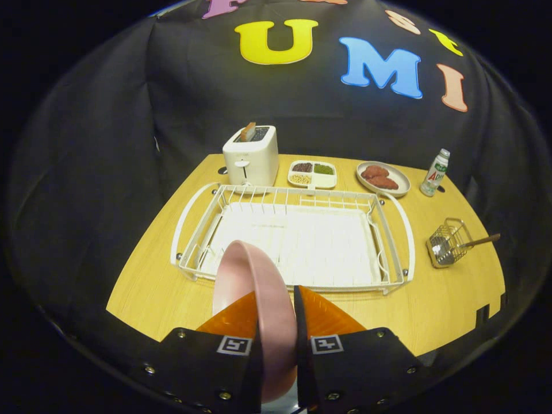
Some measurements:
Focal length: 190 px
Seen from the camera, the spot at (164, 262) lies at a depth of 14.4 inches.
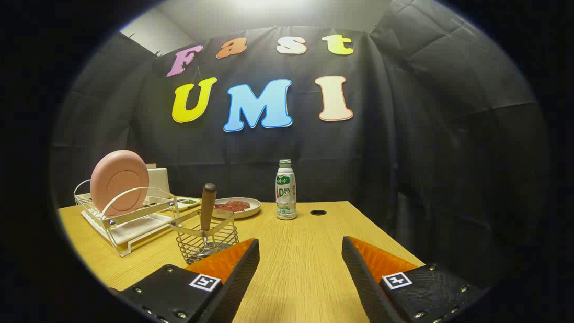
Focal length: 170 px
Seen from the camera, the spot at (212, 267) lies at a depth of 3.3 inches.
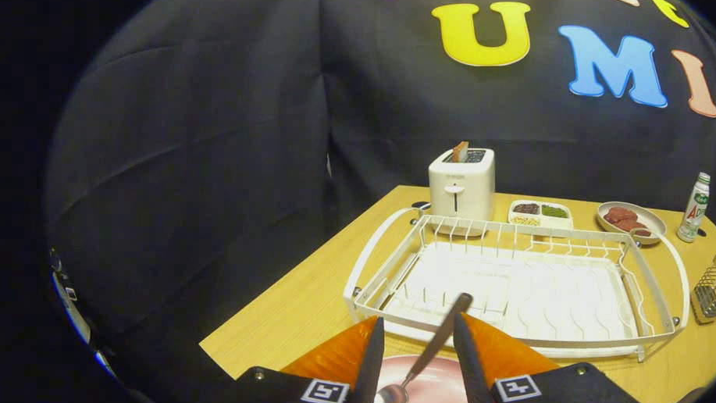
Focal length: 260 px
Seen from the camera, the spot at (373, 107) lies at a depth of 34.2 inches.
